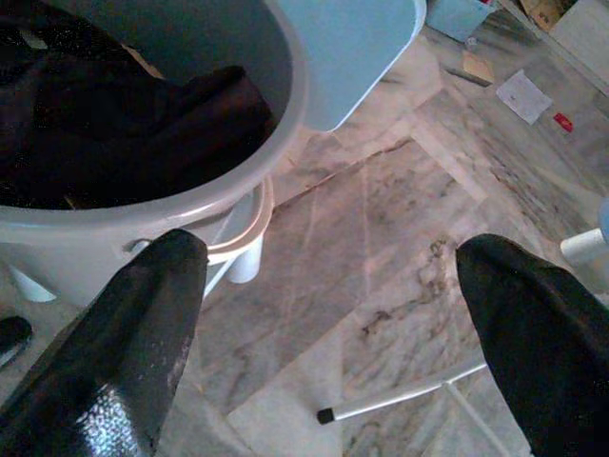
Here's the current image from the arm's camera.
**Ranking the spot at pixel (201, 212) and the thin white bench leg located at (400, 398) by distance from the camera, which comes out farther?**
Of the spot at pixel (201, 212) and the thin white bench leg located at (400, 398), the camera is farther from the thin white bench leg located at (400, 398).

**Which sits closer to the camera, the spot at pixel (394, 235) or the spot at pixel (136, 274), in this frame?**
For the spot at pixel (394, 235) versus the spot at pixel (136, 274), closer to the camera is the spot at pixel (136, 274).

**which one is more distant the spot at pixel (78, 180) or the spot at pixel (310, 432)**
Between the spot at pixel (310, 432) and the spot at pixel (78, 180), the one that lies farther from the camera is the spot at pixel (310, 432).

